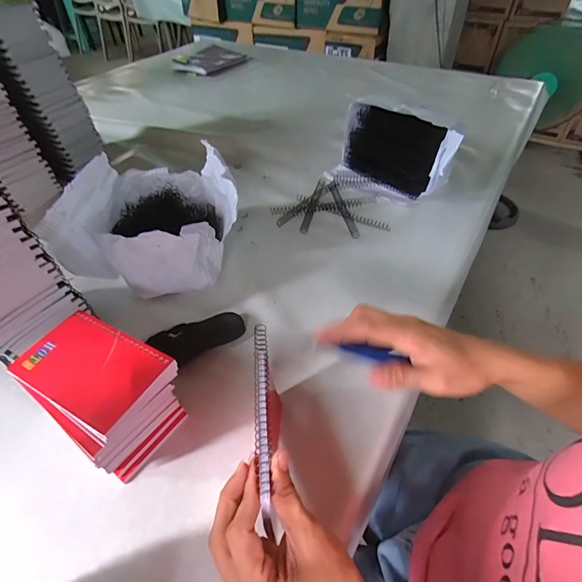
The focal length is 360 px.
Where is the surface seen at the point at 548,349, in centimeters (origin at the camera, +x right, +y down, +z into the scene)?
(96.8, 21.9, 135.6)

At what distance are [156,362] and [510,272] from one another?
65.67 inches

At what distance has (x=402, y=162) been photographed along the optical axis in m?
0.605

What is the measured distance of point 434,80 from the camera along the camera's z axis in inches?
38.78

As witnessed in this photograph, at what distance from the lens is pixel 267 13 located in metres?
1.668

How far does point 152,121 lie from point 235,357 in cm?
74.0

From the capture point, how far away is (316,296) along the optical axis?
49.0 cm

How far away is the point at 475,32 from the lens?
1.958 meters

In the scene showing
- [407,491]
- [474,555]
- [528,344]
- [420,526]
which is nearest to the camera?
[474,555]

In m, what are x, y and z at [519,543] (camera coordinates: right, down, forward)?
(0.167, 0.184, 0.264)

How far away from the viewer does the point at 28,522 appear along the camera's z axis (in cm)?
31.8

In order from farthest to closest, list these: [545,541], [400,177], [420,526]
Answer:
[400,177] > [420,526] > [545,541]

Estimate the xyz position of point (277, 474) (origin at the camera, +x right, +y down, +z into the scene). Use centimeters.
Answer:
(-0.9, 12.4, 24.4)

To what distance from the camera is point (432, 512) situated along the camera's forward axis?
1.331 feet

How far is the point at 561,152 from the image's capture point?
2.022 meters

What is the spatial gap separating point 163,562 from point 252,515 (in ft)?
0.435

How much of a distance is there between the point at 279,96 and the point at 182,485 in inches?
42.42

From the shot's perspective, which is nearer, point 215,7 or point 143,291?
point 143,291

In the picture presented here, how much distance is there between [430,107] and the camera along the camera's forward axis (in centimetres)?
96.7

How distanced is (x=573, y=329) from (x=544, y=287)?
8.80 inches

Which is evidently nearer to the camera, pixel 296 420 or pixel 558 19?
pixel 296 420

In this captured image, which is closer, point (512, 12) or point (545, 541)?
point (545, 541)

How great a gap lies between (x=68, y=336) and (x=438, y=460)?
0.449 m
